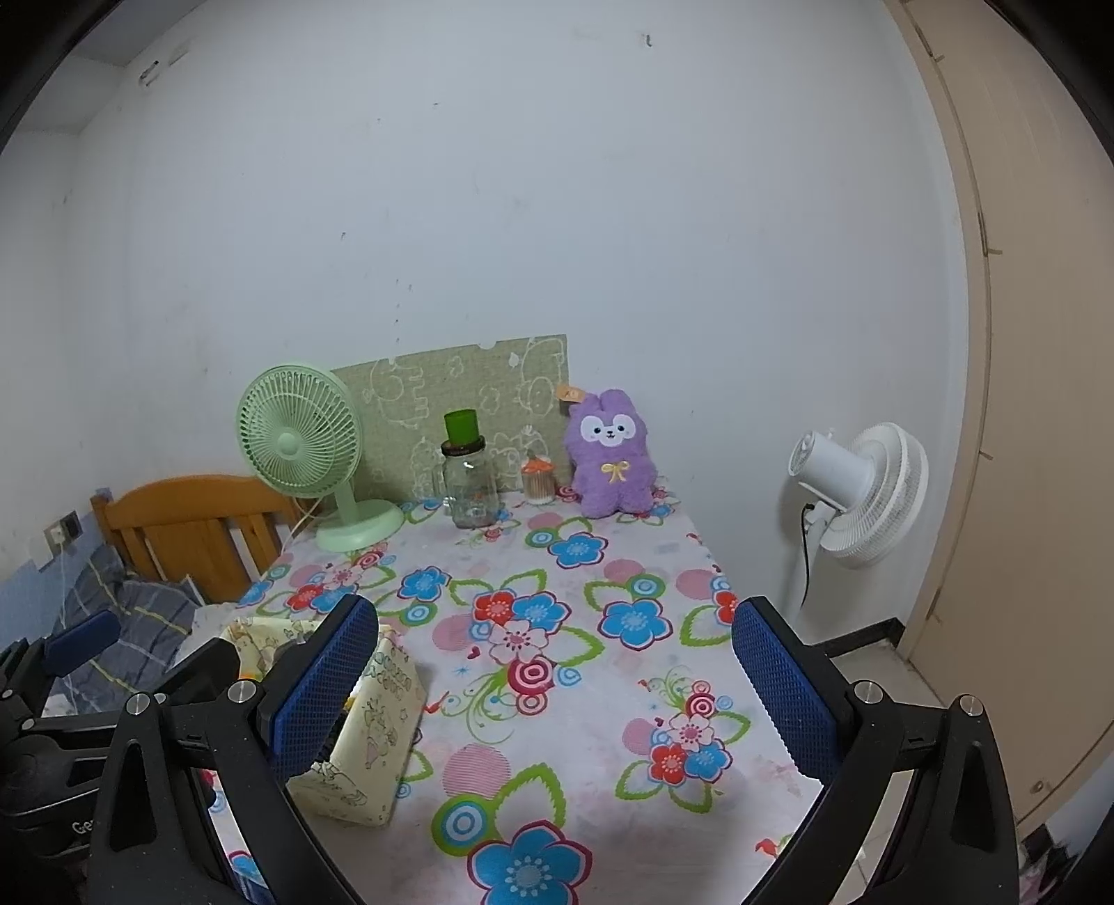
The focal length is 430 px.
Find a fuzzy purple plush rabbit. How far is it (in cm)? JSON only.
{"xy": [605, 438], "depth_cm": 69.2}
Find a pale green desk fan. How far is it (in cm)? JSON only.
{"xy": [299, 431], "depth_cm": 54.1}
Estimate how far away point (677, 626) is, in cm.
43.2
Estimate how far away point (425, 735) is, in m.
0.327
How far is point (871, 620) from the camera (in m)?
1.037
